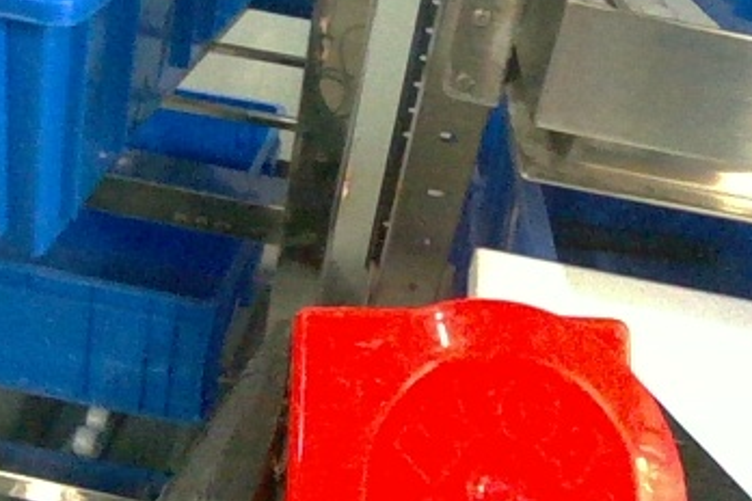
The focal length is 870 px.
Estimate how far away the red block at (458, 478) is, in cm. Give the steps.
Real size ≈ 3.1 cm
Opposite edges: (288, 478), (681, 478)
Size in pixels = 681 − 288 = 393 px
Distance = focal length × real size ÷ size in pixels = 870 × 3.1 ÷ 393 = 6.9 cm
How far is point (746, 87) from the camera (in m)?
0.436
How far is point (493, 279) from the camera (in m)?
0.520
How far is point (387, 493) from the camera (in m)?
0.065
